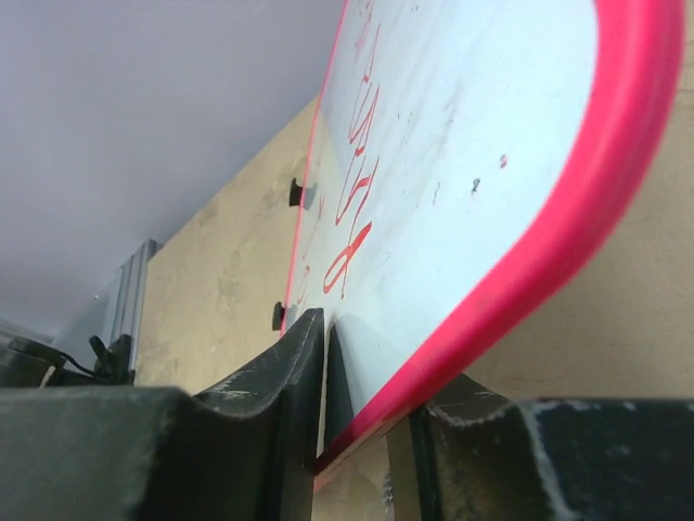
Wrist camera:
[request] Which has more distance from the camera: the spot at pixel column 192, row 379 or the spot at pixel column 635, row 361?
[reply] The spot at pixel column 192, row 379 is the more distant one.
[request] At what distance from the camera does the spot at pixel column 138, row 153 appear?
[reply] The camera is 61.4 centimetres from the spot at pixel column 138, row 153.
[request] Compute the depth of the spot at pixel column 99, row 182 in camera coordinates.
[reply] The depth is 62.7 centimetres.
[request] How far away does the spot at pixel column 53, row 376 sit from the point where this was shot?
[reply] It's about 44.0 centimetres away.
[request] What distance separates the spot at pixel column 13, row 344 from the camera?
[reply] I'd estimate 42.4 centimetres.
